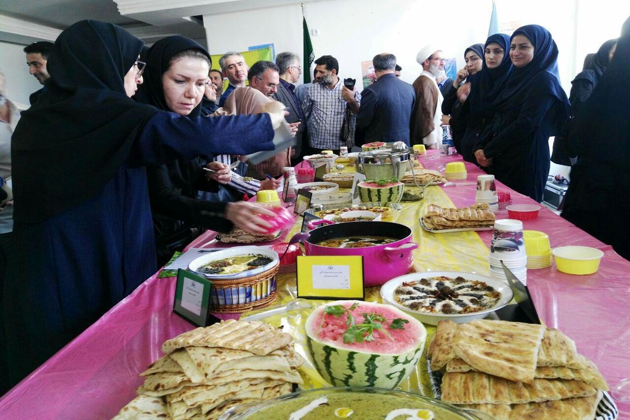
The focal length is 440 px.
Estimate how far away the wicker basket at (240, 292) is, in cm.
114.7
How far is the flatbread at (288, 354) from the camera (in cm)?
80.9
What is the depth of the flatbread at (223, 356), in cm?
74.0
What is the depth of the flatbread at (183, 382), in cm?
74.4
